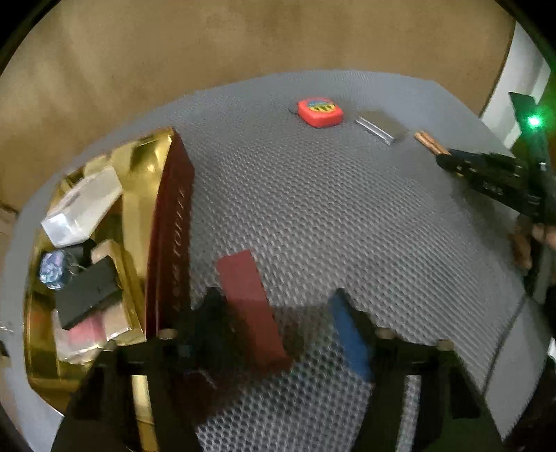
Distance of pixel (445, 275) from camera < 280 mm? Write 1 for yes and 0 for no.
1
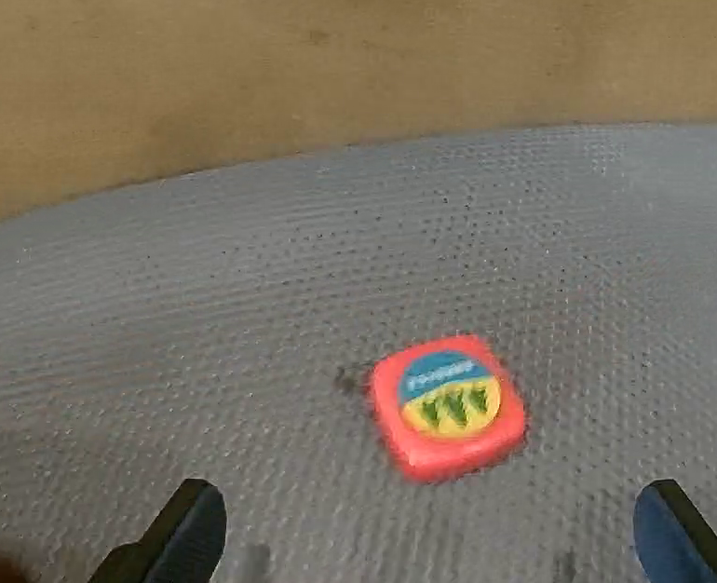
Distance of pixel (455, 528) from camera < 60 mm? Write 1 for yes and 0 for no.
0
